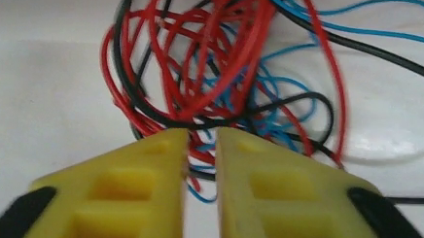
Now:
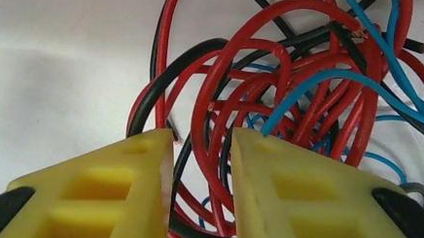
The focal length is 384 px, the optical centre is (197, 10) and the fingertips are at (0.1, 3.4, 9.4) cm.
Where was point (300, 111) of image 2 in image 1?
[229, 42]
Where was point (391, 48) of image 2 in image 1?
out of view
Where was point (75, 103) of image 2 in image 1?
[65, 81]
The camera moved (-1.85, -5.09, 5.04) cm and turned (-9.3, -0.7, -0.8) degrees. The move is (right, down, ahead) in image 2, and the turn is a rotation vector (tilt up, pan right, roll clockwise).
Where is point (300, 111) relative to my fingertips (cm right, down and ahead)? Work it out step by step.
In image 1: (229, 42)
Lens distortion: small
With the camera's turn undone = (229, 42) rotated by (9.3, 0.7, 0.8) degrees = (234, -20)
Parallax in y = -20 - 111 = -131 px
Pixels from centre = -20 - 10 = -30 px
Depth = (focal length × move down - pixels from centre × move ahead) / parallax = (384 × (-5.09) - (-30) × 5.04) / (-131) = (-1954.56 - (-151.2)) / (-131) = -1803.36 / (-131) = 13.8 cm
Right of the camera = (x - centre x) × depth / focal length = (300 - 197) × 13.8 / 384 = 3.7 cm
Down from the camera = (y - centre y) × depth / focal length = (111 - 10) × 13.8 / 384 = 3.6 cm
From the fingertips = (right, down, depth) - fingertips = (3.7, 3.6, 13.8) - (0.1, 3.4, 9.4) = (3.6, 0.2, 4.4) cm
Would closing now pinch that exact spot? no
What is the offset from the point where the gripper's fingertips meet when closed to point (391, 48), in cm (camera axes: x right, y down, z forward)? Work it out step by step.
In image 1: out of view, so can't triangulate
Estimated depth ≈ 11.5 cm
Right of the camera = (x - centre x) × depth / focal length = (391 - 197) × 11.5 / 384 = 5.8 cm
Down from the camera = (y - centre y) × depth / focal length = (48 - 10) × 11.5 / 384 = 1.1 cm
From the fingertips = (right, down, depth) - fingertips = (5.8, 1.1, 11.5) - (0.1, 3.4, 9.4) = (5.7, -2.3, 2.1) cm
Would closing now pinch that exact spot? no
